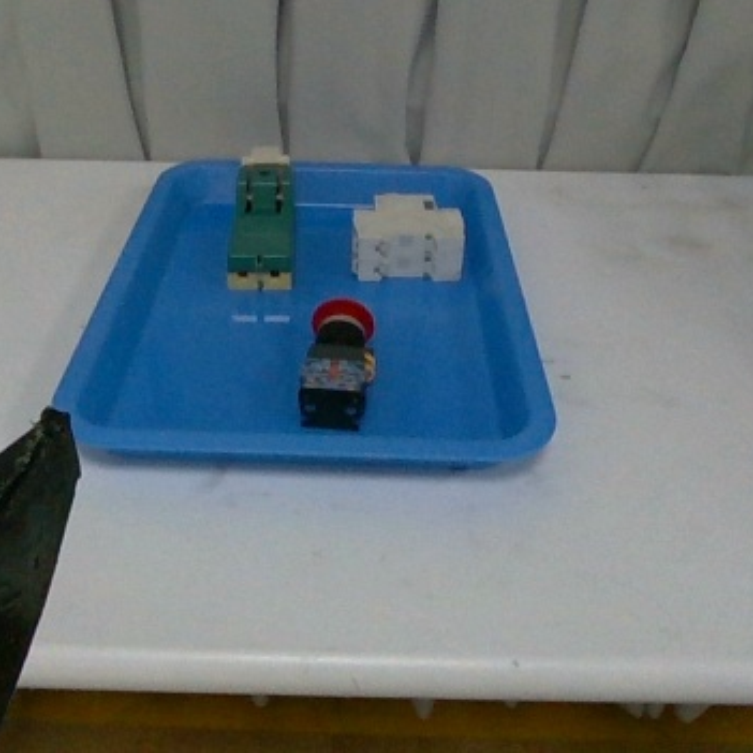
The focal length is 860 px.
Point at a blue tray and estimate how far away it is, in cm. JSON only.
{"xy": [181, 346], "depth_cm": 54.5}
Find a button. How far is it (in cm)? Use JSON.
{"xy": [337, 361], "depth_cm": 48.3}
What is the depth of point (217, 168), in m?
0.703
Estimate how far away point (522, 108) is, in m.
0.723
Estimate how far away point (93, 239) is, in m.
0.653
